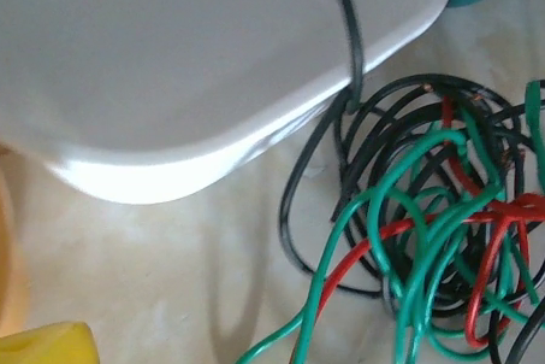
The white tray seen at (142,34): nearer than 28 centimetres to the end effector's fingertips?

Yes

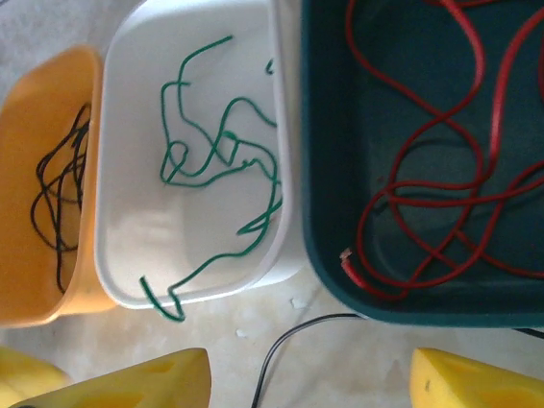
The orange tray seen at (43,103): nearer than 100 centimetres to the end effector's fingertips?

Yes

